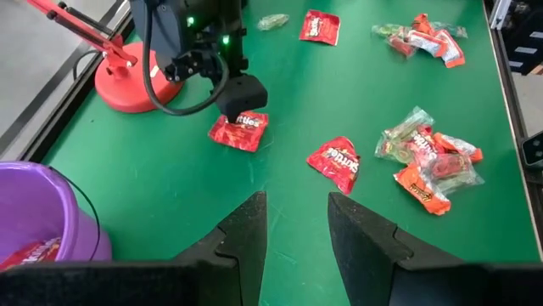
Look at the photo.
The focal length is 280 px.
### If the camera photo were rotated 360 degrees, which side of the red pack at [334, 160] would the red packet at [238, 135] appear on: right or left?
left

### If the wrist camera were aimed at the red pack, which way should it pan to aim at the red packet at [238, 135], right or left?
left

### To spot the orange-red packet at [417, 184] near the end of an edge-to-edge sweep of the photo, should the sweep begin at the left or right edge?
left

